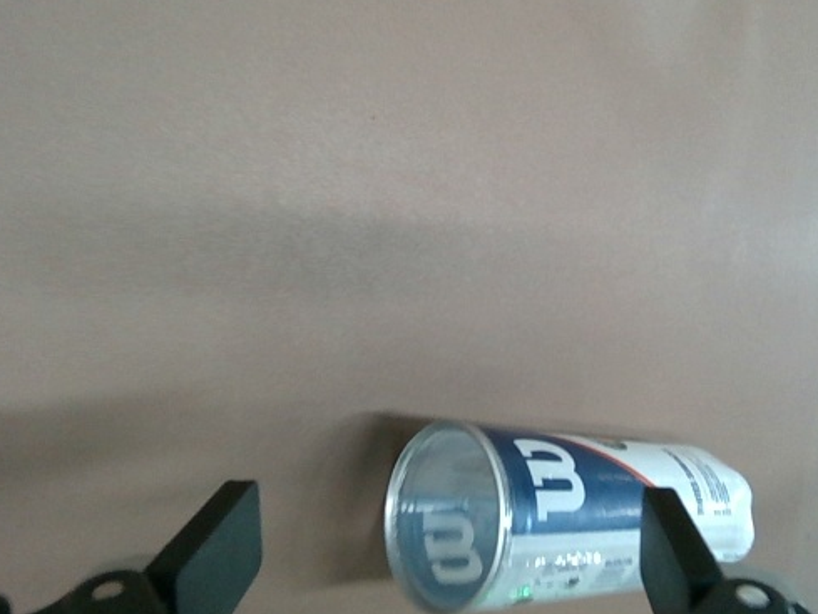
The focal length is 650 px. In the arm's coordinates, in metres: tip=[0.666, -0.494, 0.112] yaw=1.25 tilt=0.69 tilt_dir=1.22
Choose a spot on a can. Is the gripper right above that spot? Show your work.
Can: pixel (454, 521)
Where the gripper would land: (277, 415)
Offset right in the image ≈ 0.052 m
Offset up in the image ≈ -0.044 m
Image right, in the arm's axes = (cos(yaw), sin(yaw)) = (cos(1.25), sin(1.25)) = (0.315, 0.949)
Image up, in the arm's axes = (-sin(yaw), cos(yaw)) = (-0.949, 0.315)
Move = offset right · image right + offset up · image up = 0.052 · (0.315, 0.949) + (-0.044) · (-0.949, 0.315) = (0.058, 0.035) m
Target = tip + move = (0.666, -0.494) + (0.058, 0.035) = (0.724, -0.459) m
Length of the move = √(0.058² + 0.035²) = 0.068 m
Lined up (within 0.02 m)? 0.068 ≥ 0.02, so no
